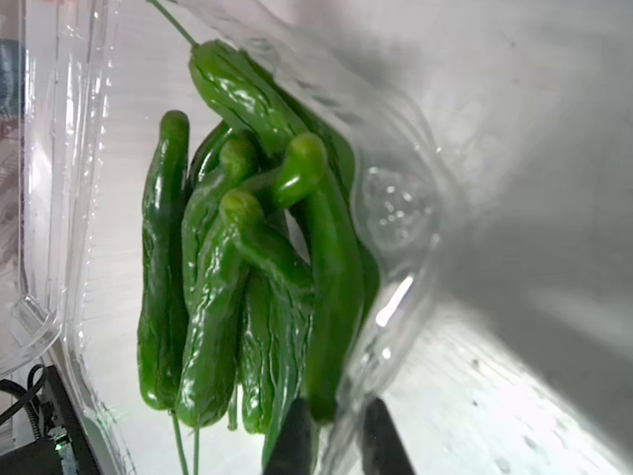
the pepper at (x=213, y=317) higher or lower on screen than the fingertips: Higher.
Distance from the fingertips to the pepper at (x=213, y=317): 40 mm.
